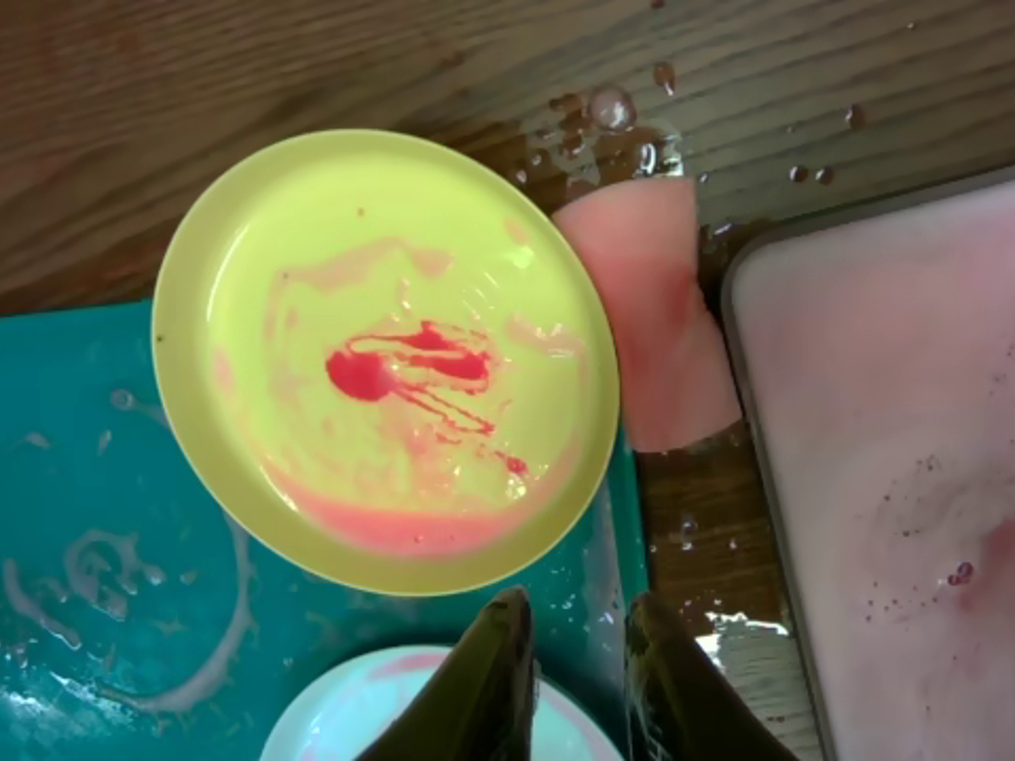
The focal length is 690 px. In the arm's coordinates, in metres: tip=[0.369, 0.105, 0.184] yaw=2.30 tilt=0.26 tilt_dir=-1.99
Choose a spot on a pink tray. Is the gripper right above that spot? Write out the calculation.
Pink tray: pixel (1005, 423)
Going straight down, the gripper lands at: (626, 389)
Gap right in the picture: about 0.144 m
Gap up in the picture: about -0.015 m
Picture right, in the arm's axes = (cos(yaw), sin(yaw)) = (cos(2.30), sin(2.30)) = (-0.666, 0.746)
Picture up, in the arm's axes = (-sin(yaw), cos(yaw)) = (-0.746, -0.666)
Move = gap right * picture right + gap up * picture up = 0.144 * (-0.666, 0.746) + (-0.015) * (-0.746, -0.666) = (-0.085, 0.117) m
Target = tip + move = (0.369, 0.105) + (-0.085, 0.117) = (0.284, 0.222) m
Length of the move = sqrt((-0.085)^2 + 0.117^2) = 0.145 m
Lined up (within 0.02 m)? 0.145 >= 0.02, so no
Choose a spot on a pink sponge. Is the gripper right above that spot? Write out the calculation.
Pink sponge: pixel (643, 318)
Going straight down, the gripper lands at: (626, 389)
Gap right in the picture: about 0.006 m
Gap up in the picture: about 0.026 m
Picture right, in the arm's axes = (cos(yaw), sin(yaw)) = (cos(2.30), sin(2.30)) = (-0.666, 0.746)
Picture up, in the arm's axes = (-sin(yaw), cos(yaw)) = (-0.746, -0.666)
Move = gap right * picture right + gap up * picture up = 0.006 * (-0.666, 0.746) + 0.026 * (-0.746, -0.666) = (-0.023, -0.013) m
Target = tip + move = (0.369, 0.105) + (-0.023, -0.013) = (0.346, 0.092) m
Length of the move = sqrt((-0.023)^2 + (-0.013)^2) = 0.026 m
Lined up (within 0.02 m)? 0.026 >= 0.02, so no
